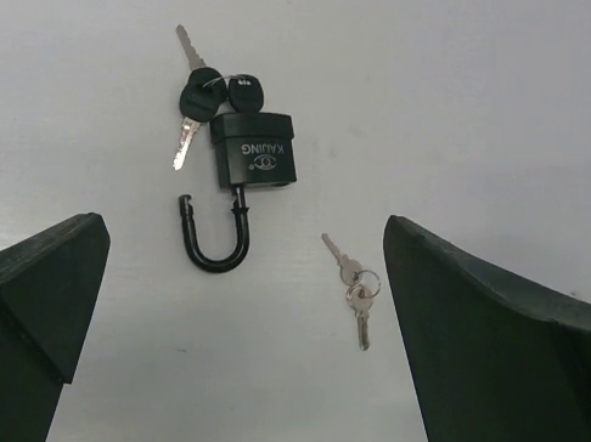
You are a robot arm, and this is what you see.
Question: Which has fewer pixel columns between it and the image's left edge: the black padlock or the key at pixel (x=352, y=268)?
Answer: the black padlock

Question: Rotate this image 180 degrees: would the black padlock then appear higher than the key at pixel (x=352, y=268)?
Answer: no

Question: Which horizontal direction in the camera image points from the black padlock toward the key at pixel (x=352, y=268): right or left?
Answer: right

